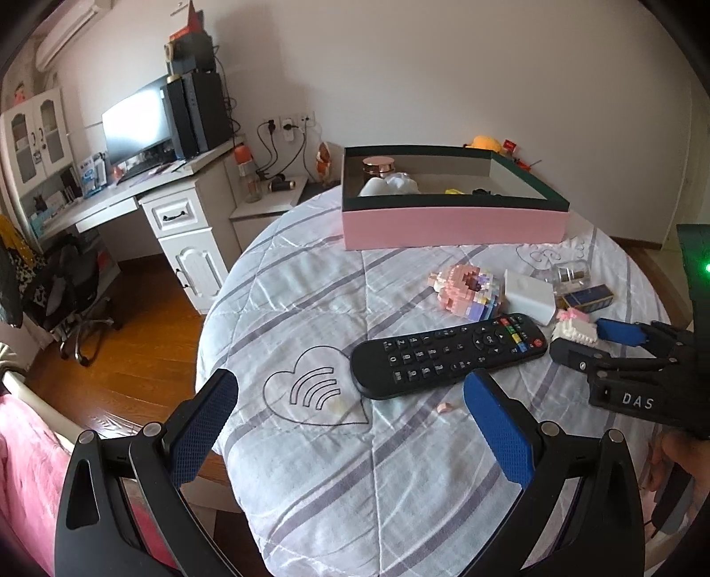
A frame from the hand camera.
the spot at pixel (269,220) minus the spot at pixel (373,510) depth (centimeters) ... 95.6
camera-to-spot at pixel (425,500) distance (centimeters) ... 10.7
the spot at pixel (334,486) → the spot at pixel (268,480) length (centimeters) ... 3.9
